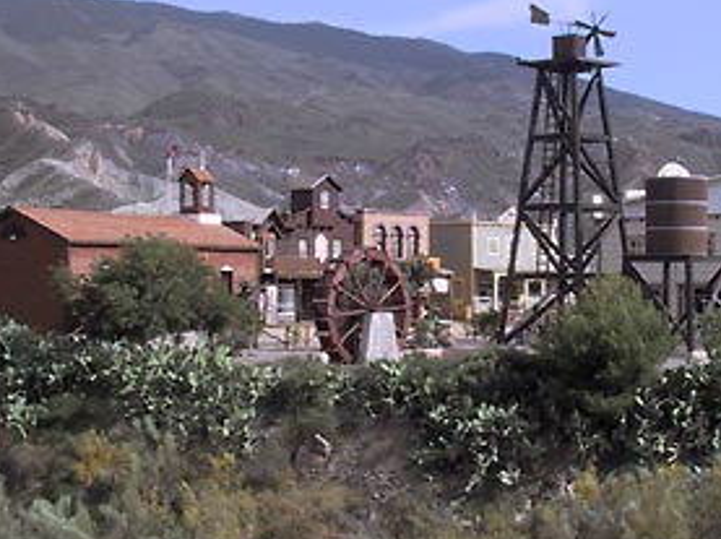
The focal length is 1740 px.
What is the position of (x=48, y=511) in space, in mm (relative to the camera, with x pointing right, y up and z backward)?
(-4861, -3767, -27584)

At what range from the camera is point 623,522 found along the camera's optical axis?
25631 mm

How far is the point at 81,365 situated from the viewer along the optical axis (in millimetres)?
33742

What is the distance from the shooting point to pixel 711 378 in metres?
28.5

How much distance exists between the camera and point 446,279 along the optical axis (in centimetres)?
7667

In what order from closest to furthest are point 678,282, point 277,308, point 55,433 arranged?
point 55,433, point 678,282, point 277,308

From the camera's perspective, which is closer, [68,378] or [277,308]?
[68,378]

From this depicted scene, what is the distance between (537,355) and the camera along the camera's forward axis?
98.7 ft

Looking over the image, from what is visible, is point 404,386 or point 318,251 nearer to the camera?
point 404,386

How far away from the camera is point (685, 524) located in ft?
84.5

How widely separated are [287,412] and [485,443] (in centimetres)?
417

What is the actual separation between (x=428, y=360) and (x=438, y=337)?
17.9 m

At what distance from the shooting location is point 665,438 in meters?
28.5

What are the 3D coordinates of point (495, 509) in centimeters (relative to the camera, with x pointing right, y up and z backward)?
(220, -388, -2836)

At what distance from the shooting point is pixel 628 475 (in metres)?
27.6

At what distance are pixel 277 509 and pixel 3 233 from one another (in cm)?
2172

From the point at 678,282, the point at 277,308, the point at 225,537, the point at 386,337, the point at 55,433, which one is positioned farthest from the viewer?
the point at 277,308

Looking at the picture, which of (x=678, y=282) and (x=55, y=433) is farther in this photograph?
(x=678, y=282)

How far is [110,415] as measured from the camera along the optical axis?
32775 millimetres

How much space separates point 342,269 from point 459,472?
1999 centimetres

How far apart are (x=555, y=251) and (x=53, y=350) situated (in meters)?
16.4

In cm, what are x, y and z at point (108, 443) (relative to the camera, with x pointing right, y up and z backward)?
(-454, -313, -3175)

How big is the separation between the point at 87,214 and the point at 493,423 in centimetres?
2419
